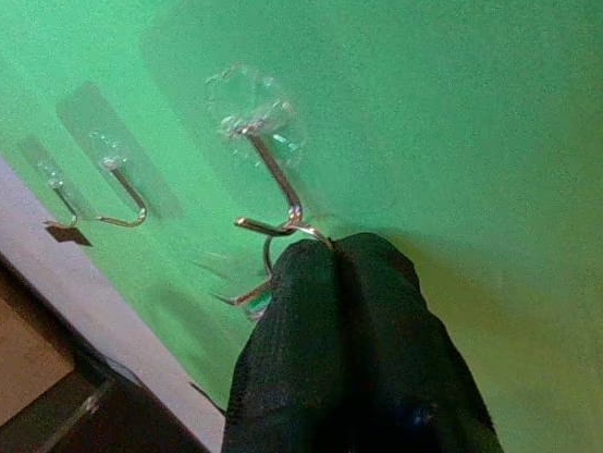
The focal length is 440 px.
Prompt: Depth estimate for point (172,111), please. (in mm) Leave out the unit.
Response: 124

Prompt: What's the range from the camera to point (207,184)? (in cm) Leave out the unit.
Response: 13.9

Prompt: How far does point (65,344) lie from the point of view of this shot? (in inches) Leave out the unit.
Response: 29.0

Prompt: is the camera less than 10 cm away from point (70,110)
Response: no

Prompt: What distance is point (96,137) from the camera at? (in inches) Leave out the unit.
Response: 6.8

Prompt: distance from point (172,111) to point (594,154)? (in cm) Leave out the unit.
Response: 10.2

